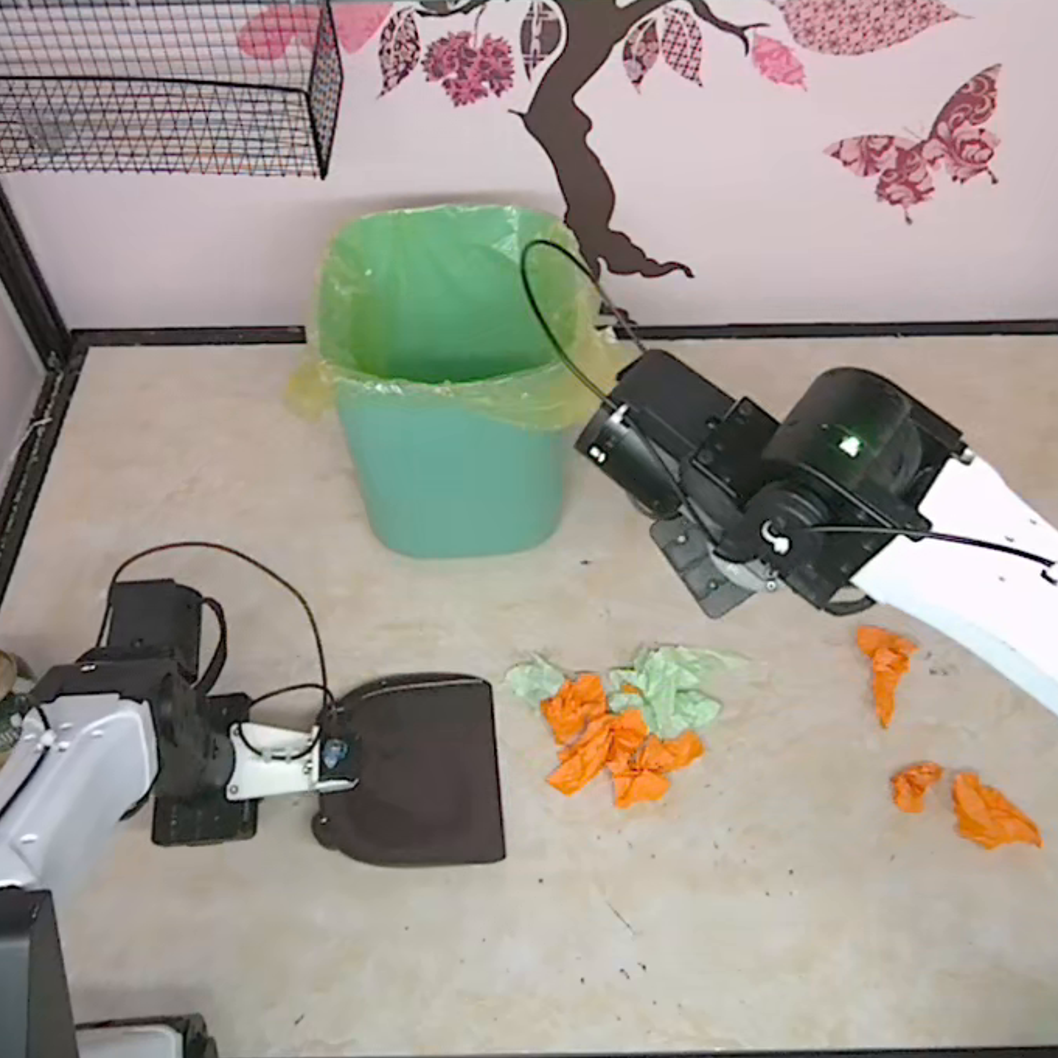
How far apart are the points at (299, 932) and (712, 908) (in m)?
0.314
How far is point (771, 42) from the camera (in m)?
1.027
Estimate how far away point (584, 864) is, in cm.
87.7
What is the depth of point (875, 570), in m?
0.468
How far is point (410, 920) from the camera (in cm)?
85.3
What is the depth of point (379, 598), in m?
1.028
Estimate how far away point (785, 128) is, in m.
1.094
